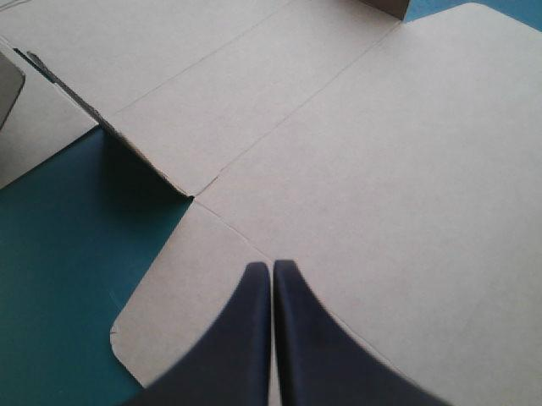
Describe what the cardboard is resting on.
The cardboard is on a dark teal surface.
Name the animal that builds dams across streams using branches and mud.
The beaver.
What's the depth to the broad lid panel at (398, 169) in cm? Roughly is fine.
32
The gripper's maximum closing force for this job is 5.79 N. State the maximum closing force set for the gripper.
The maximum closing force is 5.79 N.
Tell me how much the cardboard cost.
Can't tell from the photo.
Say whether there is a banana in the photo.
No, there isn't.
